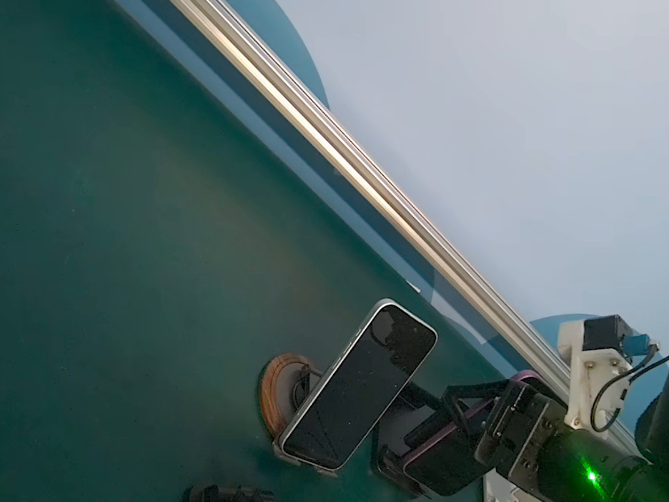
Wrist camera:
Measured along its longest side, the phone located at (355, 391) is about 5.6 in.
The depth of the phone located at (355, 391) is 14.8 in.
